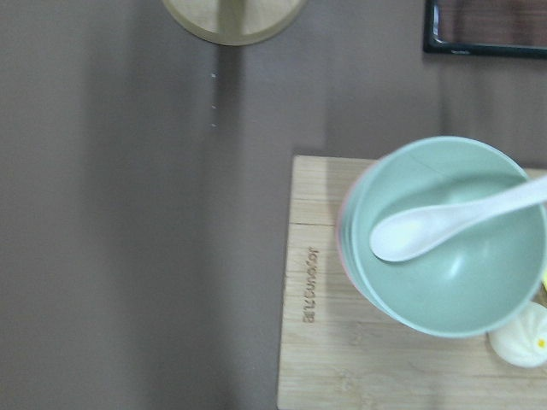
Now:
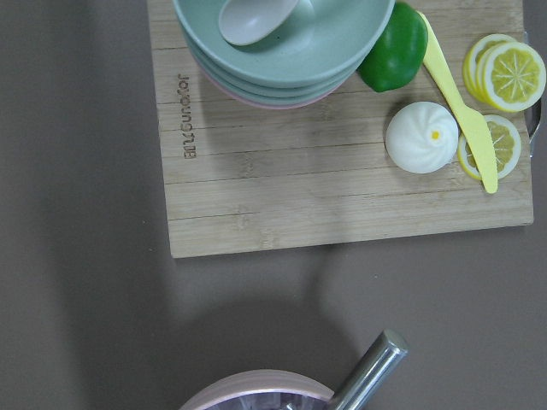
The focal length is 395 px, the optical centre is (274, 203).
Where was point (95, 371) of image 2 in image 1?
out of view
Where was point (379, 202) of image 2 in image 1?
[473, 382]
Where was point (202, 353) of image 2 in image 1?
out of view
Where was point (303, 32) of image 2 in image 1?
[441, 250]
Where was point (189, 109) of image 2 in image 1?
[314, 279]
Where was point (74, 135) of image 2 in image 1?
[205, 282]
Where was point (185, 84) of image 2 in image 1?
[314, 257]
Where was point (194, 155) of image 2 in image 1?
[312, 320]
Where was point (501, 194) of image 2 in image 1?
out of view
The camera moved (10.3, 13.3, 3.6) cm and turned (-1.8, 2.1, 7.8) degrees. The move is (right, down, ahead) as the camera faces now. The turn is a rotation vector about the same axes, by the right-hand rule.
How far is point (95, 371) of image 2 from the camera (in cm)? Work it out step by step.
Same point in image 1: out of view, so can't triangulate
Estimated depth ≈ 35.5 cm
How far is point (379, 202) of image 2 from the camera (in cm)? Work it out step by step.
Same point in image 1: (473, 382)
Lens distortion: small
Corrected for the turn = (473, 382) rotated by (1.8, -2.1, -7.8) degrees = (474, 338)
Disparity in y = 338 - 202 = 136 px
Pixels from centre = 338 - 203 = 135 px
Depth = (focal length · move down - pixels from centre · move ahead) / disparity = (395 · 13.3 - 135 · 3.6) / 136 = (5253.5 - 486) / 136 = 4767.5 / 136 = 35.1 cm
